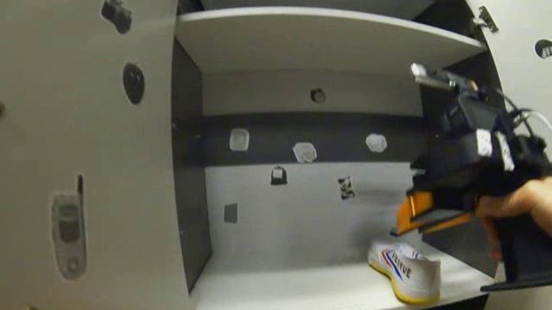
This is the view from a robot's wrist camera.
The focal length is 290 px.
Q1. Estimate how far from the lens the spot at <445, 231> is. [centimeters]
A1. 54.0 cm

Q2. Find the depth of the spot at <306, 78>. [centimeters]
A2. 60.4 cm

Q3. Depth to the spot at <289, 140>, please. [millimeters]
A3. 602 mm

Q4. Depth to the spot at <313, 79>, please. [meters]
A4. 0.605 m

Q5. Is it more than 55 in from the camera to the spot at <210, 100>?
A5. No

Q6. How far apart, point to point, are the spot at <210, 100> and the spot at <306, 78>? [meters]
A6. 0.214 m

